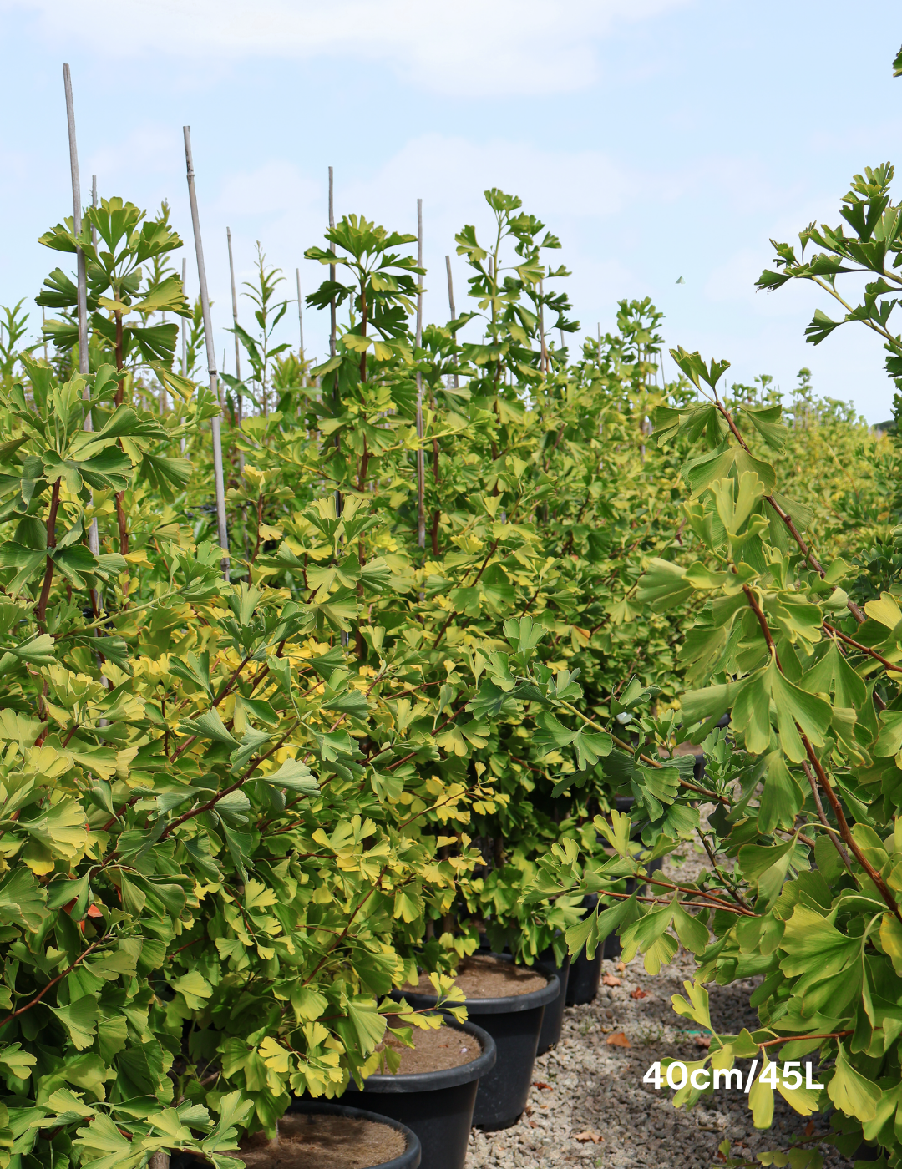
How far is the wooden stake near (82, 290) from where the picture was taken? I'd say 2.4 metres.
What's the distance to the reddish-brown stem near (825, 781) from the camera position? It's roughly 2.0 metres from the lens.
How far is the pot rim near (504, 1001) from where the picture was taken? 3.5 metres from the camera.
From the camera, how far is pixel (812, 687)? That's 1.9 metres.
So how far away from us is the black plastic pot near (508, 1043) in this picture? Estimated at 3.6 metres.
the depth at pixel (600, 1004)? Somewhere near 4.5 metres.
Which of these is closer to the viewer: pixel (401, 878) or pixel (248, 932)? Closer: pixel (248, 932)
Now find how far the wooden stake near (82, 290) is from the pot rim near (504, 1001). My estimate is 2.0 metres.
